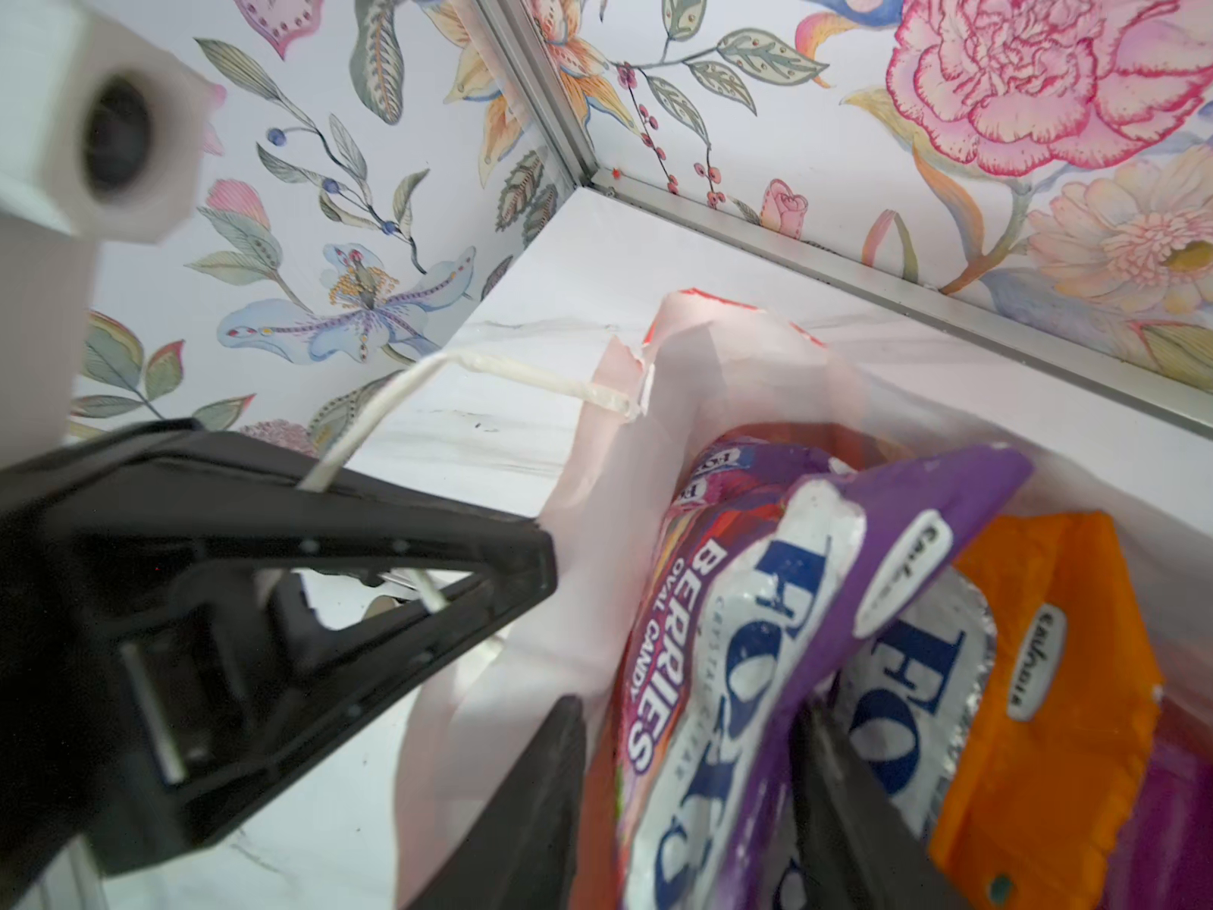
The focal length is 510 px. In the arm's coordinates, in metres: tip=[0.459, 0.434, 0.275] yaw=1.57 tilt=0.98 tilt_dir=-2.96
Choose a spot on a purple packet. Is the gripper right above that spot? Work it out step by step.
Purple packet: pixel (794, 554)
Spot straight below the gripper: (676, 722)
Gap right in the picture ~ 0.025 m
Gap up in the picture ~ 0.024 m
Picture right, in the arm's axes = (cos(yaw), sin(yaw)) = (cos(1.57), sin(1.57)) = (0.001, 1.000)
Picture up, in the arm's axes = (-sin(yaw), cos(yaw)) = (-1.000, 0.001)
Move = gap right * picture right + gap up * picture up = 0.025 * (0.001, 1.000) + 0.024 * (-1.000, 0.001) = (-0.024, 0.025) m
Target = tip + move = (0.459, 0.434) + (-0.024, 0.025) = (0.435, 0.459) m
Distance to move = sqrt((-0.024)**2 + 0.025**2) = 0.035 m
Lined up (within 0.02 m)? 0.035 >= 0.02, so no
